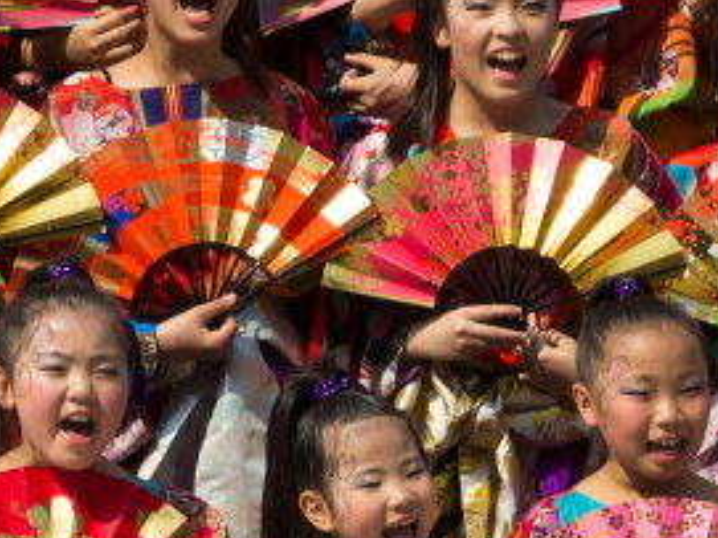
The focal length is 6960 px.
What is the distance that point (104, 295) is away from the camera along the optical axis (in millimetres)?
13905

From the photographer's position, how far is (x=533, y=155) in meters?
14.7

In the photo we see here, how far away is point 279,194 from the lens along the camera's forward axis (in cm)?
1471

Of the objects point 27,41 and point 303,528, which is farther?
point 27,41

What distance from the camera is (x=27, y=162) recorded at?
48.2 feet

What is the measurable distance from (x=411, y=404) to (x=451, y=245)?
15.4 inches

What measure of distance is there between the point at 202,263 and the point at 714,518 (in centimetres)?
205

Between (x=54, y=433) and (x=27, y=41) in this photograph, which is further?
(x=27, y=41)

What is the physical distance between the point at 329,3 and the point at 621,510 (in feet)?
12.5

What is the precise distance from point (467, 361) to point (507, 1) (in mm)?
1137

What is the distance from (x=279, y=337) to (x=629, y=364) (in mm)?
1496

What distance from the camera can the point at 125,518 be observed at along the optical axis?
13.4 meters

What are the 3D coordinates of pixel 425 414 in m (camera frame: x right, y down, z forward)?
(0.14, 0.31, 14.95)

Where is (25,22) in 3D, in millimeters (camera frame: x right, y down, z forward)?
(-784, -579, 16331)

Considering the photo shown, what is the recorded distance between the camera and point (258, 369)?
49.4 ft

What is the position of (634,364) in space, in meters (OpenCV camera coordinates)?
(0.55, 0.19, 13.90)

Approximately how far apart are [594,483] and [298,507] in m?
0.61

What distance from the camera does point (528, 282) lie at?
14.8 meters

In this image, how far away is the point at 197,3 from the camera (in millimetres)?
15746

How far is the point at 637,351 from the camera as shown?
1392cm
